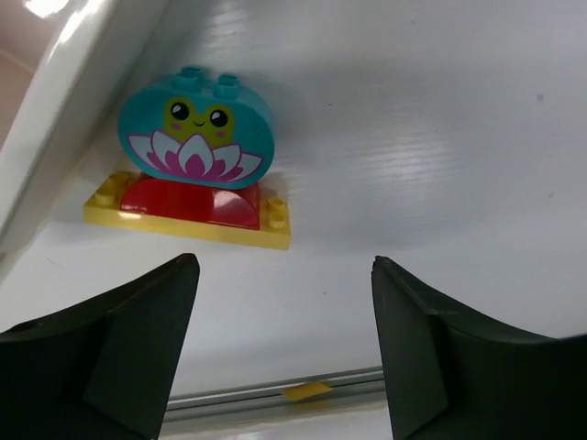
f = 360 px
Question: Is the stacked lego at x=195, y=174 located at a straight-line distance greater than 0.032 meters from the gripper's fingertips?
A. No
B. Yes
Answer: B. Yes

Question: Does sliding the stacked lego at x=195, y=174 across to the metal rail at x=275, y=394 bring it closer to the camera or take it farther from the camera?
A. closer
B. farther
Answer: B. farther

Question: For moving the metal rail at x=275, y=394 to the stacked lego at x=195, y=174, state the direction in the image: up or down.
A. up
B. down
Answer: A. up

